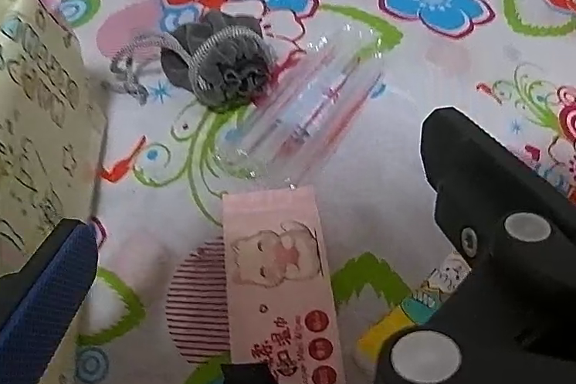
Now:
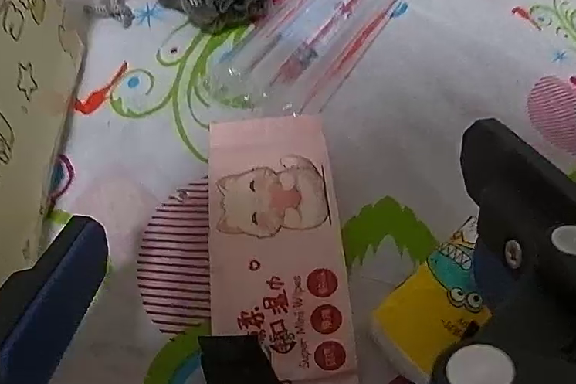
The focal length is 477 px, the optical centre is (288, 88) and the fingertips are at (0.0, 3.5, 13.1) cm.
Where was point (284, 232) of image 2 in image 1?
[286, 282]
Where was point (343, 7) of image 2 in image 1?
[331, 93]
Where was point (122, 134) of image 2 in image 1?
[146, 201]
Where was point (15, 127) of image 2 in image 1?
[63, 200]
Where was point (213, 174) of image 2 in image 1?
[227, 236]
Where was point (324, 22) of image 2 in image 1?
[315, 106]
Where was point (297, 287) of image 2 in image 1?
[297, 324]
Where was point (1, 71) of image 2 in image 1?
[51, 155]
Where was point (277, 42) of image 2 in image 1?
[276, 126]
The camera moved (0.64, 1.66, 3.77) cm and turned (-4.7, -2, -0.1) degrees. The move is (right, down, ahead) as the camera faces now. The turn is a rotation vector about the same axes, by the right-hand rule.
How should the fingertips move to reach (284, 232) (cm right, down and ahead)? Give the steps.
Match in image 1: (286, 282)
Lens distortion: small
With the camera's turn undone = (286, 282) rotated by (4.7, 2, 0.1) degrees = (302, 238)
Parallax in x = 302 - 284 = 18 px
Pixels from centre = 302 - 288 = 14 px
Depth = (focal length * move right - pixels from centre * move ahead) / parallax = (477 * 0.64 - 14 * 3.77) / 18 = (305.28 - 52.78) / 18 = 252.5 / 18 = 14.0 cm
Right of the camera ~ -0.1 cm
Down from the camera ~ 4.4 cm
From the fingertips = (right, down, depth) - fingertips = (-0.1, 4.4, 14.0) - (0.0, 3.5, 13.1) = (-0.1, 0.9, 0.9) cm
Between the fingers? maybe
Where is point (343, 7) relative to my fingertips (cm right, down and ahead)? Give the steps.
Match in image 1: (331, 93)
Lens distortion: small
With the camera's turn undone = (331, 93) rotated by (4.7, 2, 0.1) degrees = (348, 54)
Parallax in y = 54 - 7 = 47 px
Pixels from centre = 54 - 88 = -34 px
Depth = (focal length * move down - pixels from centre * move ahead) / parallax = (477 * 1.66 - (-34) * 3.77) / 47 = (791.82 - (-128.18)) / 47 = 920 / 47 = 19.6 cm
Right of the camera = (x - centre x) * depth / focal length = (343 - 288) * 19.6 / 477 = 2.3 cm
Down from the camera = (y - centre y) * depth / focal length = (7 - 88) * 19.6 / 477 = -3.3 cm
From the fingertips = (right, down, depth) - fingertips = (2.3, -3.3, 19.6) - (0.0, 3.5, 13.1) = (2.3, -6.8, 6.5) cm
Between the fingers? no
